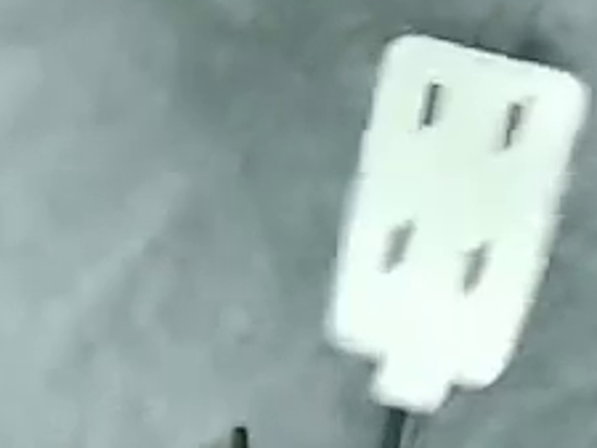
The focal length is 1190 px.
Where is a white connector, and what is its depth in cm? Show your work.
Position in the image: (470, 136)
Edges: (404, 409), (491, 54)
Span in pixels = sqrt((491 - 404)^2 + (409 - 54)^2) = 366 px
Real span ≈ 5.9 cm
Depth = focal length * real span / span in pixels = 1190 * 5.9 / 366 = 19.2 cm
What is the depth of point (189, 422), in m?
0.217
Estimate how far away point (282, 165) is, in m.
0.210
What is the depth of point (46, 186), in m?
0.219
